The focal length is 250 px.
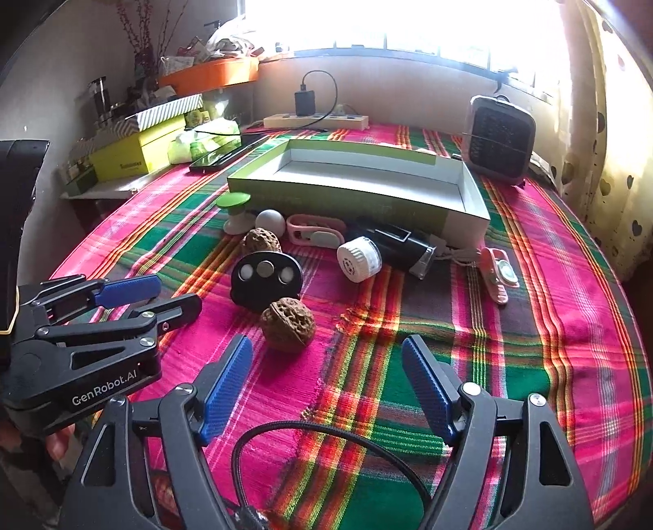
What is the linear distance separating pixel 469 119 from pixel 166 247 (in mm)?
441

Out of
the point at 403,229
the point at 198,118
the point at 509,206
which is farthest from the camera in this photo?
the point at 198,118

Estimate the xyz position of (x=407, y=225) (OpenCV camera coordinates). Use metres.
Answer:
(0.068, -0.039, 0.196)

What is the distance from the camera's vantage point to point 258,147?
1.359 ft

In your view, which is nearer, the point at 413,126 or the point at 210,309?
the point at 210,309

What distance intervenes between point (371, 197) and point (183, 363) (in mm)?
179

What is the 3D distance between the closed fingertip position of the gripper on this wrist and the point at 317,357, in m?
0.01

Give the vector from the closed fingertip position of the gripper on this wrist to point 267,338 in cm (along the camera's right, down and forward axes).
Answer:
(-3.2, -0.1, 0.1)

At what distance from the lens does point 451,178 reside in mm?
283

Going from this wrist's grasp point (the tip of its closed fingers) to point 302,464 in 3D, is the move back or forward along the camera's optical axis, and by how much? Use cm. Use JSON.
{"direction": "back", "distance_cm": 3.8}

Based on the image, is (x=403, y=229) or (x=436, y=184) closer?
(x=403, y=229)

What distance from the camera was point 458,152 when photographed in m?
0.42

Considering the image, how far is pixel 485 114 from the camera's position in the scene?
10.22 inches

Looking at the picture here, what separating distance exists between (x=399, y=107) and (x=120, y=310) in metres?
0.71

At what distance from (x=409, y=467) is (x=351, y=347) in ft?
0.24

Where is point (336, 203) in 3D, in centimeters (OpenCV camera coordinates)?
(1.0, -5.9, 20.5)

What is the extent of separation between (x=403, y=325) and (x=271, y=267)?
0.284 ft

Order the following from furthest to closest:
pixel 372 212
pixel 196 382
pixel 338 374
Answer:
pixel 372 212 → pixel 338 374 → pixel 196 382

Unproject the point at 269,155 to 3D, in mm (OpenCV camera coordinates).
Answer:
(-68, -147, 282)

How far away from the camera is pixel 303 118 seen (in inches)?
20.17

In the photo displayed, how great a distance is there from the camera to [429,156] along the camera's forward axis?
27.6 centimetres

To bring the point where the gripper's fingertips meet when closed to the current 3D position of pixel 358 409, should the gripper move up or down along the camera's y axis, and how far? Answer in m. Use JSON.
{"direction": "down", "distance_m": 0.031}

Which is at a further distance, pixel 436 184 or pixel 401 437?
pixel 436 184

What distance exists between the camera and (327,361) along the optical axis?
0.13m

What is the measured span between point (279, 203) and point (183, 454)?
0.21 metres

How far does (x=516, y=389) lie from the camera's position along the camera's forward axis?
10.6cm

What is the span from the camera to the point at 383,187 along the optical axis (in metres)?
0.27
